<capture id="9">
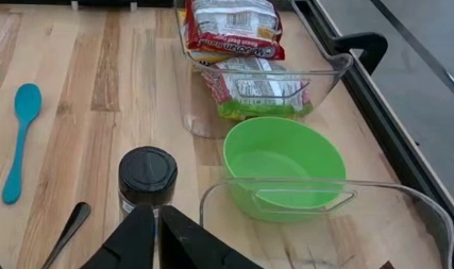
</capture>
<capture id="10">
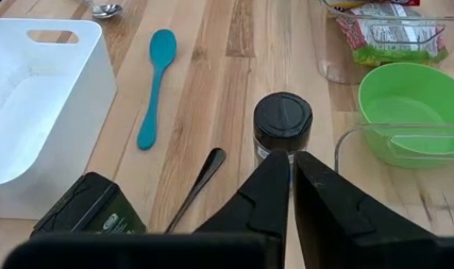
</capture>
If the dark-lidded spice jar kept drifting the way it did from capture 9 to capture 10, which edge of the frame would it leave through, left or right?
Right

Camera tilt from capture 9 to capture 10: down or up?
Down

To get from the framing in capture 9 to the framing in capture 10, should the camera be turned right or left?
Left

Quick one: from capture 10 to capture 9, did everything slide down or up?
Down

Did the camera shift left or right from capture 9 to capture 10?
Left

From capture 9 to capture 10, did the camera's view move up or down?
Down

